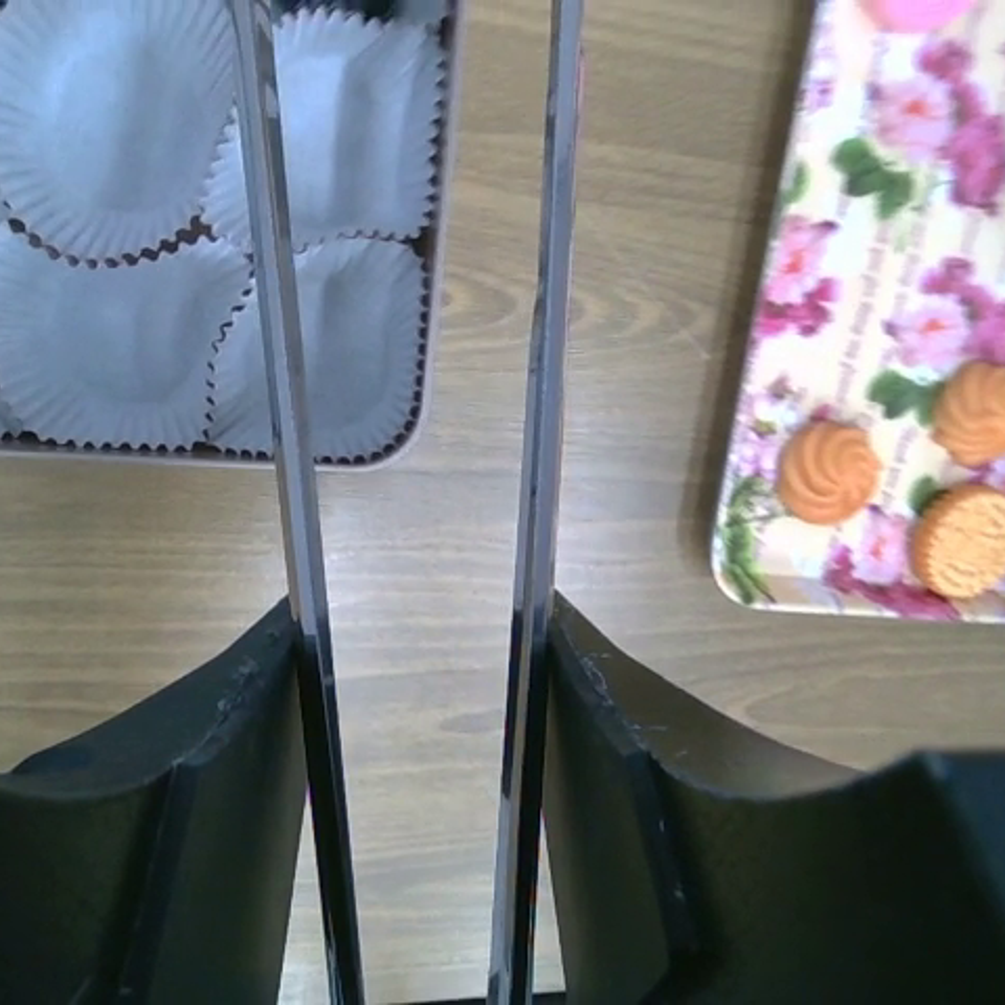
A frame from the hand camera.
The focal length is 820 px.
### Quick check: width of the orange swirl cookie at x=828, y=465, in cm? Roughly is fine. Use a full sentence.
To fit around the orange swirl cookie at x=828, y=465, the fingers should spread 4 centimetres.

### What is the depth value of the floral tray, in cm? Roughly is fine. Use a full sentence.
The camera sees the floral tray at a depth of 31 centimetres.

